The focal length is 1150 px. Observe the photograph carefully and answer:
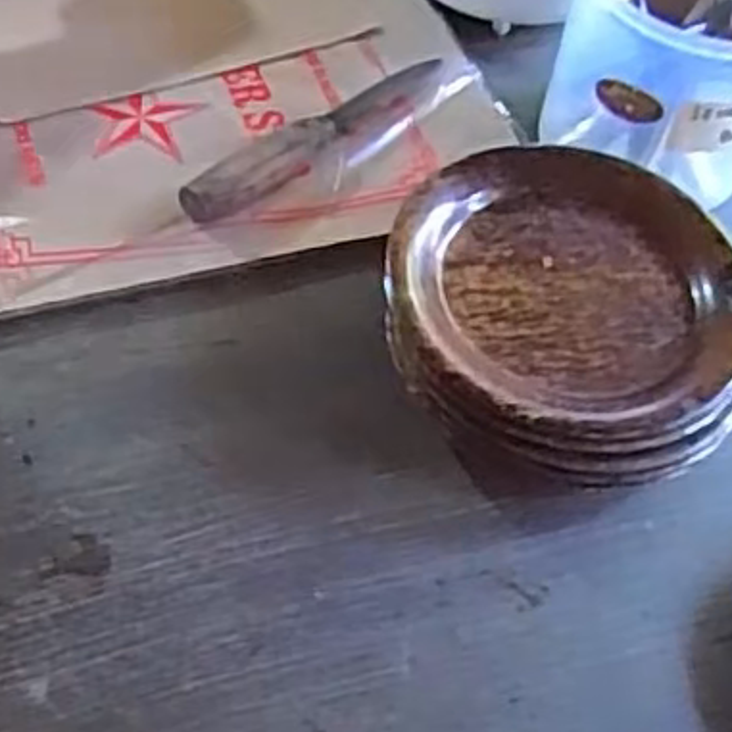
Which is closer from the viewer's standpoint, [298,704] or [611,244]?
[298,704]

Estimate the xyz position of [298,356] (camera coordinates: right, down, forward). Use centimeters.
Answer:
(-3.7, -0.5, 62.8)

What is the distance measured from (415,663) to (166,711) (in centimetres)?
11.6

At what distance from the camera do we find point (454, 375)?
559 millimetres

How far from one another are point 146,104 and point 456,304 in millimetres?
261

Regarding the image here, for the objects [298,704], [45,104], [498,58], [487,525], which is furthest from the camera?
[498,58]

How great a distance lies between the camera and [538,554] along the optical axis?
1.885 feet

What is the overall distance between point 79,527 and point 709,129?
41.0cm

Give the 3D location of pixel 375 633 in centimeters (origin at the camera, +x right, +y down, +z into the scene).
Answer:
(0.4, 12.5, 54.1)

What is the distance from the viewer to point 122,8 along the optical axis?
30.30 inches

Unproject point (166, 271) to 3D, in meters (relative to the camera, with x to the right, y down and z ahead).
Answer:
(-0.114, -0.054, 0.648)

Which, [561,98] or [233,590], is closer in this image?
[233,590]

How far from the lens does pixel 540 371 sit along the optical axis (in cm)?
58.2

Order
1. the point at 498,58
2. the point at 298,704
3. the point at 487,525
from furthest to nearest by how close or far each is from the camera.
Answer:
the point at 498,58, the point at 487,525, the point at 298,704

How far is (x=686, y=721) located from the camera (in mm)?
534

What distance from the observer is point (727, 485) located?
2.002ft

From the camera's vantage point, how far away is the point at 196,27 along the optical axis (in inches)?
30.19

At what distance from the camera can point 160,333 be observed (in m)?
0.630

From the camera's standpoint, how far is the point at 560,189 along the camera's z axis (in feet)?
2.118

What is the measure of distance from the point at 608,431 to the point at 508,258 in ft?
0.396

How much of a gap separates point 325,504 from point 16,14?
0.418 m

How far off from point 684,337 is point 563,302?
6.3 centimetres

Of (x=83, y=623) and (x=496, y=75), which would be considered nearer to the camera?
(x=83, y=623)
